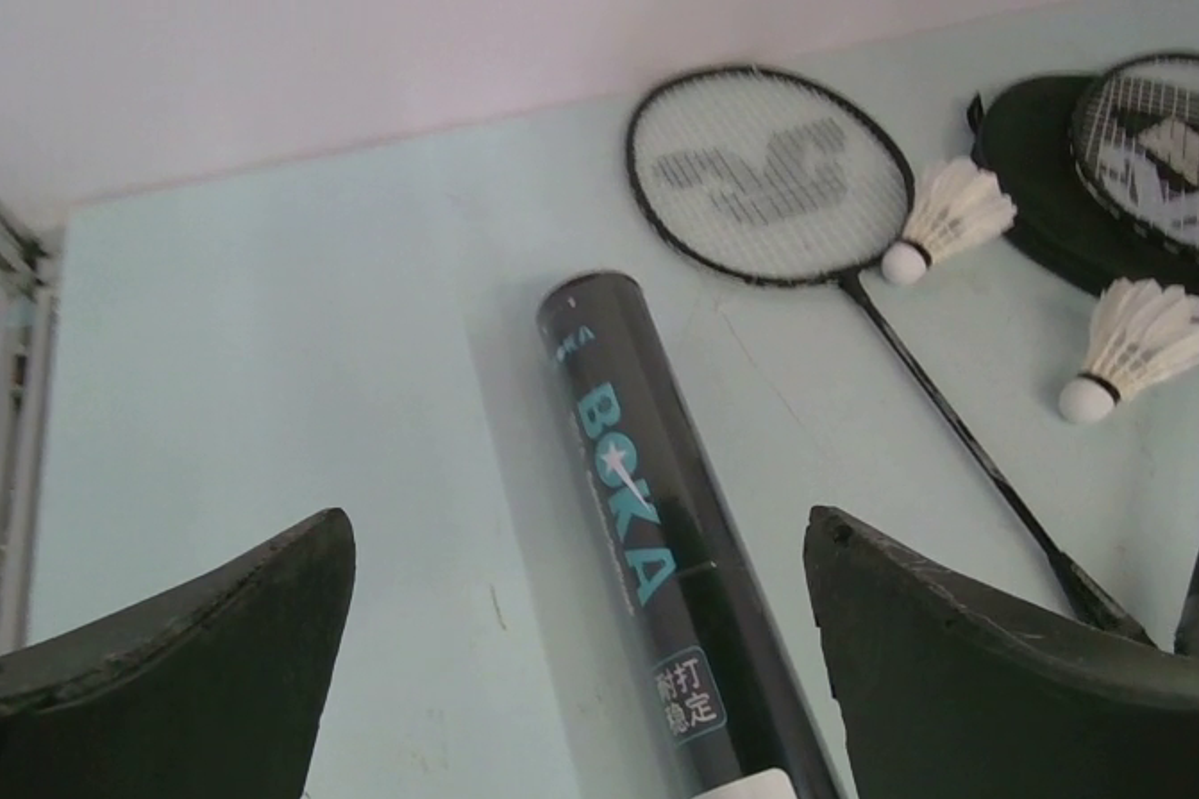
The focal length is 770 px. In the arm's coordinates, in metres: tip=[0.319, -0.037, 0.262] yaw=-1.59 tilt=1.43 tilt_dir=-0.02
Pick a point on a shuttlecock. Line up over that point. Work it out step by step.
Shuttlecock: pixel (1153, 338)
Going straight down, the gripper lands at: (604, 747)
Offset right in the picture ≈ 0.312 m
Offset up in the picture ≈ 0.202 m
Picture right, in the arm's axes = (cos(yaw), sin(yaw)) = (cos(-1.59), sin(-1.59)) = (-0.019, -1.000)
Picture up, in the arm's axes = (-sin(yaw), cos(yaw)) = (1.000, -0.019)
Move = offset right × picture right + offset up × picture up = 0.312 × (-0.019, -1.000) + 0.202 × (1.000, -0.019) = (0.196, -0.316) m
Goal = tip + move = (0.319, -0.037) + (0.196, -0.316) = (0.515, -0.353) m
Distance to move = √(0.196² + (-0.316)²) = 0.372 m
Lined up before moving (within 0.02 m)? 0.372 ≥ 0.02, so no
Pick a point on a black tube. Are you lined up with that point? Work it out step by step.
Black tube: pixel (737, 723)
Going straight down, the gripper lands at: (604, 747)
Offset right in the picture ≈ 0.056 m
Offset up in the picture ≈ -0.002 m
Picture right, in the arm's axes = (cos(yaw), sin(yaw)) = (cos(-1.59), sin(-1.59)) = (-0.019, -1.000)
Picture up, in the arm's axes = (-sin(yaw), cos(yaw)) = (1.000, -0.019)
Move = offset right × picture right + offset up × picture up = 0.056 × (-0.019, -1.000) + (-0.002) × (1.000, -0.019) = (-0.003, -0.056) m
Goal = tip + move = (0.319, -0.037) + (-0.003, -0.056) = (0.316, -0.093) m
Distance to move = √((-0.003)² + (-0.056)²) = 0.056 m
Lined up (within 0.02 m)? 0.056 ≥ 0.02, so no
